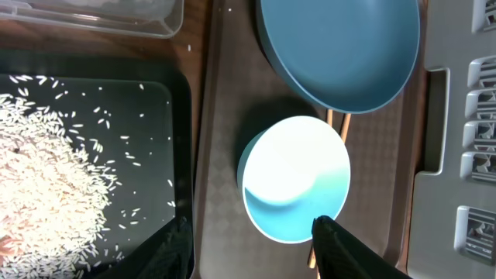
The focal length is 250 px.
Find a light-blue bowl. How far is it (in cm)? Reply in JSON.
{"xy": [293, 169], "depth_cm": 28.3}
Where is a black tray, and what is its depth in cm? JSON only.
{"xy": [83, 72], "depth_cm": 20.0}
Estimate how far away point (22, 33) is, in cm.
18.5
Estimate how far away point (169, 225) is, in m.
0.082
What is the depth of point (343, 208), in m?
0.321
